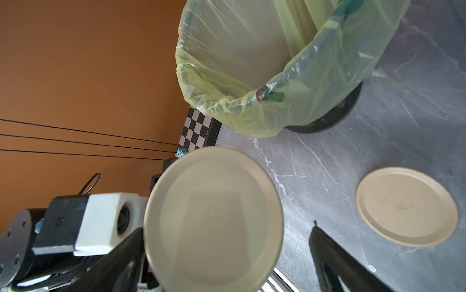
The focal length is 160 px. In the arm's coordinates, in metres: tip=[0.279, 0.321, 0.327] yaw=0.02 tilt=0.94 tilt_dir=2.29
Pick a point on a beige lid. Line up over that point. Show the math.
Beige lid: pixel (406, 206)
Where the gripper would land: (229, 236)
Error right in the image: about 0.091 m
Error up in the image: about 0.004 m
Image right, in the arm's axes = (cos(yaw), sin(yaw)) = (cos(0.02), sin(0.02)) = (1.000, 0.020)
Image up, in the arm's axes = (-sin(yaw), cos(yaw)) = (-0.020, 1.000)
Move = error right * image right + error up * image up = 0.091 * (1.000, 0.020) + 0.004 * (-0.020, 1.000) = (0.091, 0.006) m
Target = tip + move = (0.279, 0.321) + (0.091, 0.006) = (0.370, 0.327) m
Distance to move = sqrt(0.091^2 + 0.006^2) = 0.091 m
Lined up to begin with (within 0.02 m)? 0.091 >= 0.02, so no
